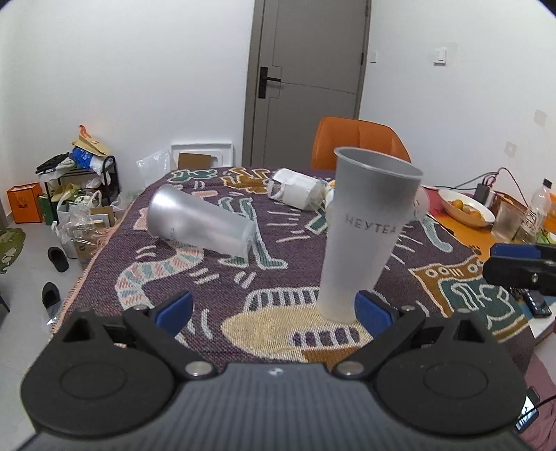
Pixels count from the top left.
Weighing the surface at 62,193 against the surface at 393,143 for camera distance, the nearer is the surface at 393,143.
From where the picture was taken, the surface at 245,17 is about 1.31 m away.
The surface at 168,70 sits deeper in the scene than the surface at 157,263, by 1.08 m.
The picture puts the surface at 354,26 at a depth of 1.43 m.
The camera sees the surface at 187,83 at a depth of 1.50 m.
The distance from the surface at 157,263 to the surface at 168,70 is 1.69 m.
